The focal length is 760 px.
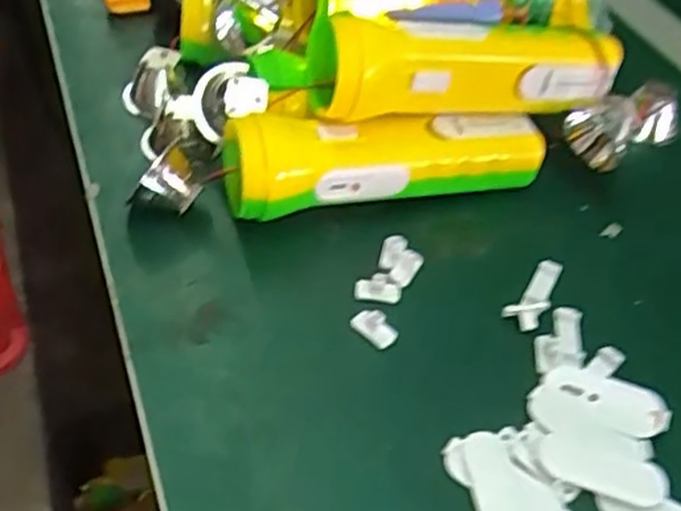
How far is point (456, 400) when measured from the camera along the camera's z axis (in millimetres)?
319

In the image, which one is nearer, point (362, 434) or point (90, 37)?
point (362, 434)

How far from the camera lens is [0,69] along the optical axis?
134.3 centimetres

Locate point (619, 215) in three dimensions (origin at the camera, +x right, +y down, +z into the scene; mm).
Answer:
(150, -22, 414)

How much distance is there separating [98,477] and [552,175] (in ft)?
2.759

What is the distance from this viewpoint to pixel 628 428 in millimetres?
317

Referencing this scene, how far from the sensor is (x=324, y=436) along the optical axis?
30.6 centimetres

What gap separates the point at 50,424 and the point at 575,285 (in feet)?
3.280

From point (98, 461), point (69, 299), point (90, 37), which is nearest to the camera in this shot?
point (90, 37)

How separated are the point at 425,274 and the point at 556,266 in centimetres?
6.7

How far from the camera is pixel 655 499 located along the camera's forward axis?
0.294m

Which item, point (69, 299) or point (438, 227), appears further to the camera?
point (69, 299)

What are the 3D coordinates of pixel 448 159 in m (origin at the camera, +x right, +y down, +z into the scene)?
(0.055, -0.049, 0.391)

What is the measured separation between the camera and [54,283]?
1400mm

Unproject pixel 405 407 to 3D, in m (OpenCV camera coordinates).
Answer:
(0.027, 0.063, 0.319)

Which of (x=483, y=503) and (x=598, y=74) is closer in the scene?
(x=483, y=503)

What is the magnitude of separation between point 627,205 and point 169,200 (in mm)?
248

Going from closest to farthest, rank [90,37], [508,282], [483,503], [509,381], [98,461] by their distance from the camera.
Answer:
[483,503] < [509,381] < [508,282] < [90,37] < [98,461]

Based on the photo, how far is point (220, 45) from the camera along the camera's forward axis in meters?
0.440

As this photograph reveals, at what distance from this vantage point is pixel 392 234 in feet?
1.245

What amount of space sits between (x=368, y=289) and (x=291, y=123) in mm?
90

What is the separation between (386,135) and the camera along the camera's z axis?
15.08 inches

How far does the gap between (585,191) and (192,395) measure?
0.245m
